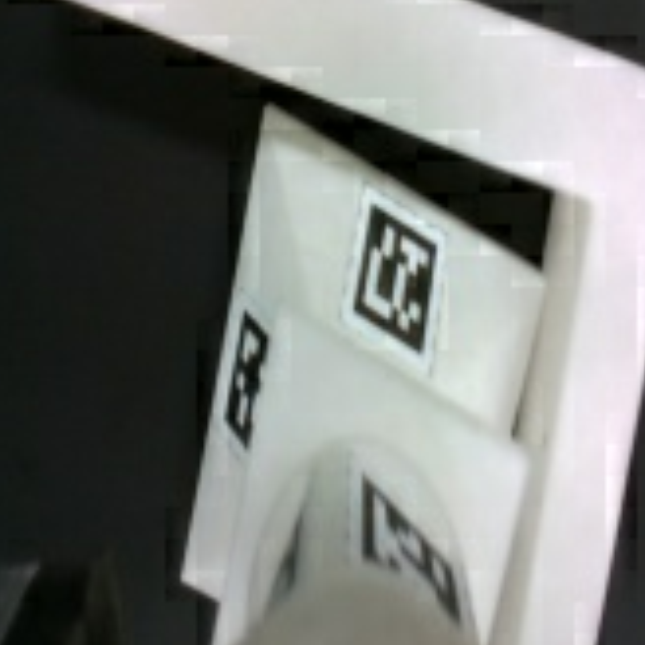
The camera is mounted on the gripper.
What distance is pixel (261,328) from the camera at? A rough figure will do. 17 centimetres.
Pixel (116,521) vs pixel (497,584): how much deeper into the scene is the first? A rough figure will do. 8 centimetres.
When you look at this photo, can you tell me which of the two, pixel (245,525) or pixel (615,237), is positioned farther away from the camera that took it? Pixel (615,237).
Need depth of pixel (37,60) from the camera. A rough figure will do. 18 centimetres.
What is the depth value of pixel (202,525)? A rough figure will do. 19 centimetres.
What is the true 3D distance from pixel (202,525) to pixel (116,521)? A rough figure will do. 3 centimetres.
